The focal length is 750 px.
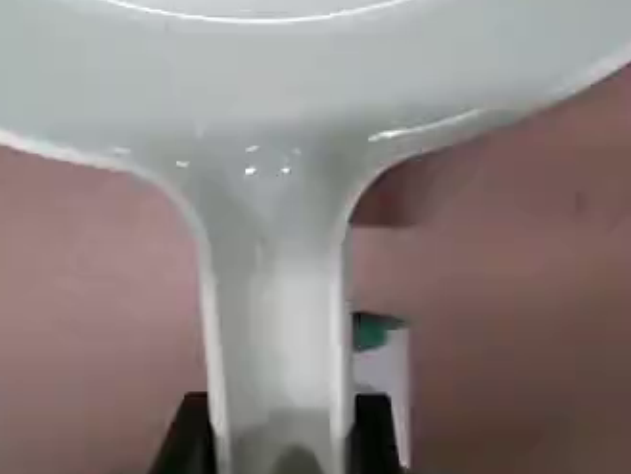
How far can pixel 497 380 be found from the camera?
287 millimetres

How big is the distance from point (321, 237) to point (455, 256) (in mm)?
119

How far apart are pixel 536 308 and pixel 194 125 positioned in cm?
15.9

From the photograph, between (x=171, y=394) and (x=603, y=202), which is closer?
(x=603, y=202)

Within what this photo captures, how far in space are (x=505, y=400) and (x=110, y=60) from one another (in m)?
0.202

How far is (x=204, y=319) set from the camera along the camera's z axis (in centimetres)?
14.6

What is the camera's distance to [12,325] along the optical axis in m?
0.268

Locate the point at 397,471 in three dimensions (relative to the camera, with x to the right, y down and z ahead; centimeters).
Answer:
(1.3, 3.7, 12.1)

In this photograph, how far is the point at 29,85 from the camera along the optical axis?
0.502ft

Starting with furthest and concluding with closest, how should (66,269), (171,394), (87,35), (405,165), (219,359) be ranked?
1. (171,394)
2. (66,269)
3. (405,165)
4. (87,35)
5. (219,359)

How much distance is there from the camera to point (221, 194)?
150 mm

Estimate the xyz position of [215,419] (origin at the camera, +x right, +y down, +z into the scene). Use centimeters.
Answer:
(-1.9, 3.4, 14.6)

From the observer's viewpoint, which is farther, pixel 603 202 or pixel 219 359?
pixel 603 202

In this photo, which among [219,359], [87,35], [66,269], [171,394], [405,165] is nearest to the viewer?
[219,359]

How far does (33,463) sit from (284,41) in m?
0.218

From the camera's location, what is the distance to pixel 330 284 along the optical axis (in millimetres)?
143

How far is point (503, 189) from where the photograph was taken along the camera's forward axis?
0.783 ft

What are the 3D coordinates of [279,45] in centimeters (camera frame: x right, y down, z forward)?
(-0.9, -4.6, 17.4)

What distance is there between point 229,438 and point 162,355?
0.137 m

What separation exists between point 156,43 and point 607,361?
0.674 feet

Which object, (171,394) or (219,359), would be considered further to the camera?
(171,394)

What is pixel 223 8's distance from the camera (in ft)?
0.594

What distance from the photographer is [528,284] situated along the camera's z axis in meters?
0.261
